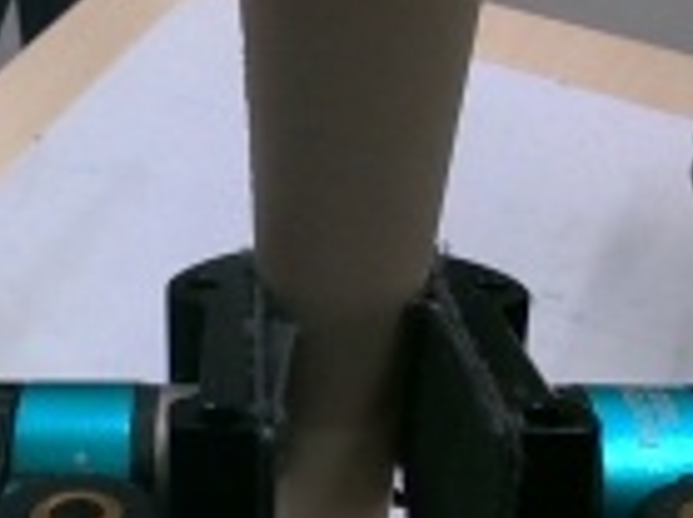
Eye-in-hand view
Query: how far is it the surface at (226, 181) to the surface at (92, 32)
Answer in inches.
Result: 7.3 in
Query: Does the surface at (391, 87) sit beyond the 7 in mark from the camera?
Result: no
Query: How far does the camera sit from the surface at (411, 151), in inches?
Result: 3.4 in
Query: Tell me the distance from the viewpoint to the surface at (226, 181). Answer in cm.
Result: 59.0 cm
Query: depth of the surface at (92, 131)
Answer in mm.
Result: 611 mm
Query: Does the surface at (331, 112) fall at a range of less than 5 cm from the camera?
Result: no
